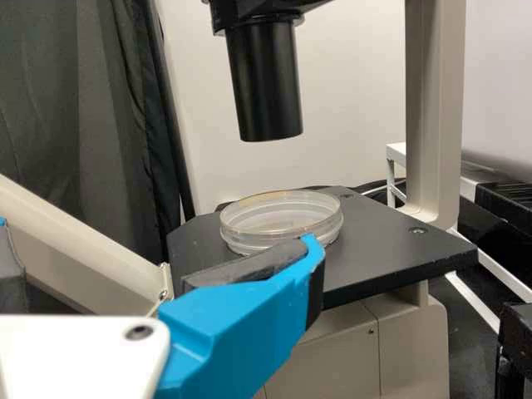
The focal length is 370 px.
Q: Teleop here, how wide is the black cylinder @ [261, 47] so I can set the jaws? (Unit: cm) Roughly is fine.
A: 4 centimetres
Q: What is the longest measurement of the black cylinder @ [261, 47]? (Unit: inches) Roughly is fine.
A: 3 inches
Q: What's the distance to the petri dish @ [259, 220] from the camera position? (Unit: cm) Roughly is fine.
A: 28 centimetres
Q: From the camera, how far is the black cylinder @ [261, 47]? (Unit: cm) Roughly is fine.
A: 22 centimetres
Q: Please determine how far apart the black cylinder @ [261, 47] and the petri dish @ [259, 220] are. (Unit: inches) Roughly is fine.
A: 5 inches
